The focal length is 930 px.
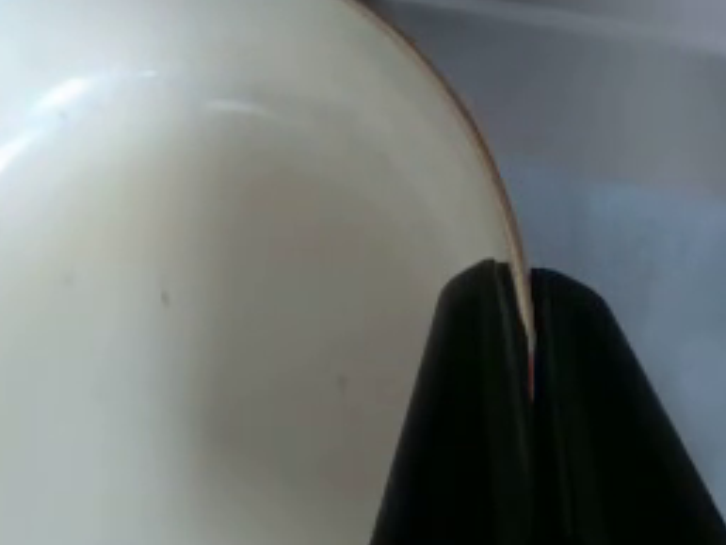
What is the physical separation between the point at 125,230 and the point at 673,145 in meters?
0.503

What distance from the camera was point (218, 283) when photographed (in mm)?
181

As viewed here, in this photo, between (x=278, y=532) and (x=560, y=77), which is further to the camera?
(x=560, y=77)

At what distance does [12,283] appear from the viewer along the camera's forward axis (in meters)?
0.194

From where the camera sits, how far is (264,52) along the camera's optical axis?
17.2 cm

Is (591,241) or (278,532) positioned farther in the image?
(591,241)

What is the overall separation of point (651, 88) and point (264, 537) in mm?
528

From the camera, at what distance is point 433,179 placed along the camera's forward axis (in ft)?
0.525

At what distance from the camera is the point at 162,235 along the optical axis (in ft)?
0.611

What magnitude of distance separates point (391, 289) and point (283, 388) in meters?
0.028

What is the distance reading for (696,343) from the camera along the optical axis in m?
0.732

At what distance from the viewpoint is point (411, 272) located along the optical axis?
166 mm

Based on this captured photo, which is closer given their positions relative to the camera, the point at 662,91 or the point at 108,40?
the point at 108,40

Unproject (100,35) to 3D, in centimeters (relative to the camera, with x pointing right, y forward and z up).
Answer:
(-4.9, 18.3, 4.5)

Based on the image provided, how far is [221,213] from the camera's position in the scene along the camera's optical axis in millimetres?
182

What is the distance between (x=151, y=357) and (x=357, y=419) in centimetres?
4.4

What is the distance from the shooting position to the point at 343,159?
6.78 inches

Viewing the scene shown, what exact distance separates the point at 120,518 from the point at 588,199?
0.636 m

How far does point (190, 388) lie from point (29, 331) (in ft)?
0.120

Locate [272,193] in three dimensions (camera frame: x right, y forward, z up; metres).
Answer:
(-0.017, 0.178, 0.015)

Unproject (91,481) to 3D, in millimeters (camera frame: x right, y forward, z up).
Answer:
(-53, 185, -41)
